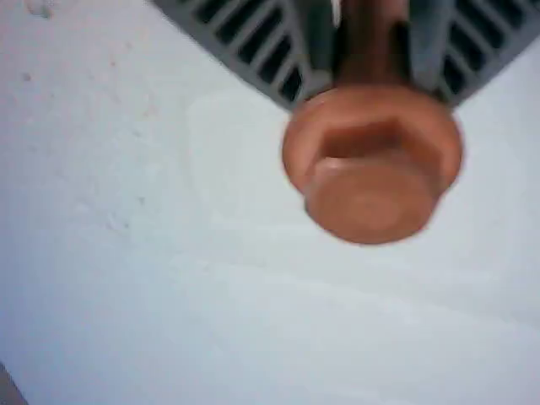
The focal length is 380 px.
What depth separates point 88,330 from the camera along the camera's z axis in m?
0.203

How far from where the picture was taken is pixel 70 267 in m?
0.210

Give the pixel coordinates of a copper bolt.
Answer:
(371, 164)

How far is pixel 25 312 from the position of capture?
0.195m

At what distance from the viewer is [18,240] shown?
0.206 m

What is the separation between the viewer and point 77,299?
20.6 centimetres
